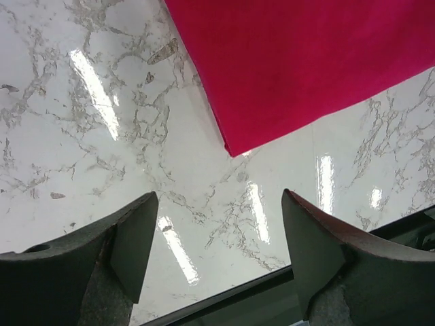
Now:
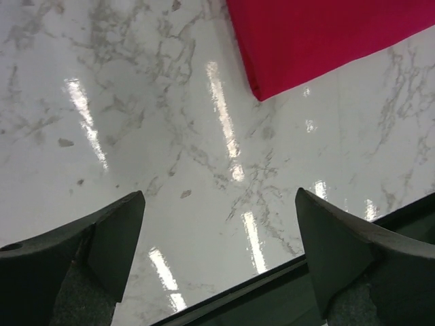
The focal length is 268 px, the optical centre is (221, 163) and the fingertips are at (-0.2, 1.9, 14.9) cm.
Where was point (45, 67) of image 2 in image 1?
[33, 139]
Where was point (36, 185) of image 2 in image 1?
[34, 229]
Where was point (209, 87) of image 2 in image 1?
[184, 143]
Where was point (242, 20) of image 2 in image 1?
[211, 92]
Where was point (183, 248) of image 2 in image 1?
[167, 269]
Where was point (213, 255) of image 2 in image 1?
[194, 273]
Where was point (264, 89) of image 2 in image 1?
[235, 147]
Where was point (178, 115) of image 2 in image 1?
[156, 168]
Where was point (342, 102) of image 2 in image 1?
[317, 146]
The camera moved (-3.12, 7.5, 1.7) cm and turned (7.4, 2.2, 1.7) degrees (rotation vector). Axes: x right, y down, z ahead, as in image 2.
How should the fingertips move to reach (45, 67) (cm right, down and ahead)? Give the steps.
In image 1: (33, 139)
Lens distortion: small
With the camera's turn undone = (33, 139) rotated by (-7.4, -2.2, -1.7) degrees = (17, 179)
Parallax in y = 179 − 67 = 112 px
Pixels from centre = 179 − 163 = 16 px
Depth = (focal length × move down − pixels from centre × move ahead) ÷ parallax = (268 × 7.5 − 16 × 1.7) ÷ 112 = (2010 − 27.2) ÷ 112 = 1982.8 ÷ 112 = 17.7 cm
Right of the camera ≈ -11.8 cm
Down from the camera ≈ -6.5 cm
Offset = (right, down, depth) − fingertips = (-11.8, -6.5, 17.7) − (-0.2, 1.9, 14.9) = (-11.6, -8.4, 2.8) cm
If I closed now, would that point be between the fingertips? no
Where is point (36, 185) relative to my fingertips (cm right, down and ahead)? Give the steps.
In image 1: (34, 229)
Lens distortion: small
With the camera's turn undone = (34, 229) rotated by (-7.4, -2.2, -1.7) degrees = (12, 276)
Parallax in y = 276 − 185 = 91 px
Pixels from centre = 276 − 163 = 113 px
Depth = (focal length × move down − pixels from centre × move ahead) ÷ parallax = (268 × 7.5 − 113 × 1.7) ÷ 91 = (2010 − 192.1) ÷ 91 = 1817.9 ÷ 91 = 20.0 cm
Right of the camera ≈ -14.0 cm
Down from the camera ≈ 1.7 cm
Offset = (right, down, depth) − fingertips = (-14.0, 1.7, 20.0) − (-0.2, 1.9, 14.9) = (-13.8, -0.2, 5.1) cm
If I closed now, would that point be between the fingertips? no
